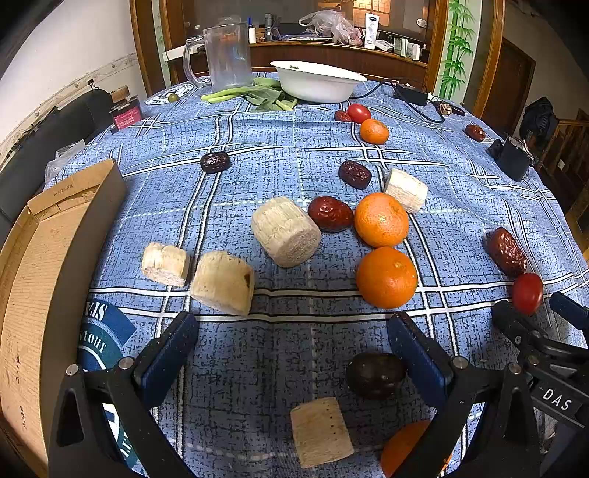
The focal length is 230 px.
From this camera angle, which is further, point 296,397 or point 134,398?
point 296,397

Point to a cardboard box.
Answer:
[43,278]

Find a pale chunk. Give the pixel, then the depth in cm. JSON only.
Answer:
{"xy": [321, 431], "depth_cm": 6.1}

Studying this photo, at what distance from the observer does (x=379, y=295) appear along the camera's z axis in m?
0.103

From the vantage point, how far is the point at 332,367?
98 mm

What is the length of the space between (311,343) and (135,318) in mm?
104

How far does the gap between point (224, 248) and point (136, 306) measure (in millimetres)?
69

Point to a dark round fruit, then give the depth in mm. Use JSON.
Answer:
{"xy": [375, 375], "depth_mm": 79}

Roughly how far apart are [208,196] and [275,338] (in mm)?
121

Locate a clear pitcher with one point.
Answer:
[225,54]

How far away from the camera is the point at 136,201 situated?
170mm

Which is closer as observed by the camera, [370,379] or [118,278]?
[370,379]

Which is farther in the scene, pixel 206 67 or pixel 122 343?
pixel 206 67

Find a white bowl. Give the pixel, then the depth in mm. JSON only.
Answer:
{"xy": [318, 80], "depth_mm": 244}

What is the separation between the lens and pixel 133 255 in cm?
13.4

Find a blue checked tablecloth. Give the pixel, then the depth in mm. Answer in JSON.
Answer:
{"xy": [294, 153], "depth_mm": 200}

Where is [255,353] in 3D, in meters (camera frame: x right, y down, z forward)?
(-0.019, 0.052, 0.101)

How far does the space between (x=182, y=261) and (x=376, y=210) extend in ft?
0.368

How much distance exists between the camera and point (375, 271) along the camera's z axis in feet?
0.344

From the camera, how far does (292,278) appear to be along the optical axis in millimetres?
127

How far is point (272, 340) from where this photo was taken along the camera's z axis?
10.5 centimetres

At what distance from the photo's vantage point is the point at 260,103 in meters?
0.287

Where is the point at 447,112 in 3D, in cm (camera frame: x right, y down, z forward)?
(33.1, -29.0, 33.7)
